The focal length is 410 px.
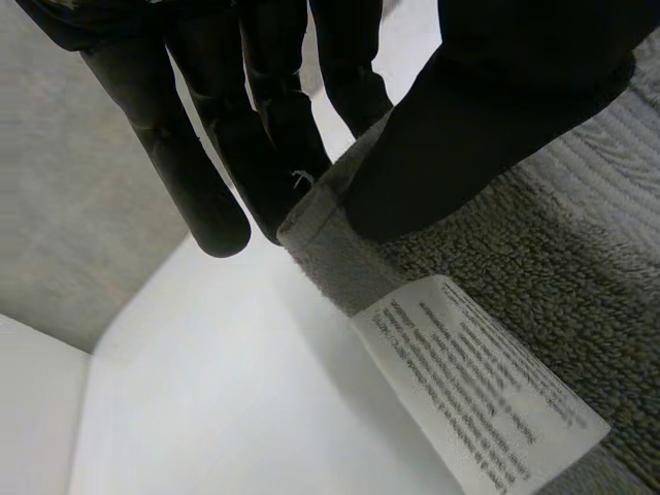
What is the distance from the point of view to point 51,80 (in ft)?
1.427

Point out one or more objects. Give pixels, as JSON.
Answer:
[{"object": "towel", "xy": [578, 258]}, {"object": "white printed care label", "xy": [474, 382]}]

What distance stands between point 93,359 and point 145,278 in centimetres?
12.1

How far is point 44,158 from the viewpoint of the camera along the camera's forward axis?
1.501 feet

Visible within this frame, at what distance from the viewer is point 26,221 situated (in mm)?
472

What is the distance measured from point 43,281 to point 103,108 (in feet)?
0.748

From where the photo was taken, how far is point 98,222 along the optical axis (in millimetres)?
504

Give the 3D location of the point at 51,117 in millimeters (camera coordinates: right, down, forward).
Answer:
(-312, -149, 446)

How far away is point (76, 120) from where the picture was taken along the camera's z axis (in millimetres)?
457

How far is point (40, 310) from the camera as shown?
51.4cm

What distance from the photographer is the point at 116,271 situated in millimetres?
535

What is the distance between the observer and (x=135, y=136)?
19.17 inches

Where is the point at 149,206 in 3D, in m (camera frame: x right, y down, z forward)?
(-0.235, -0.057, 0.522)

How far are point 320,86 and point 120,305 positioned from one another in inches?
16.06
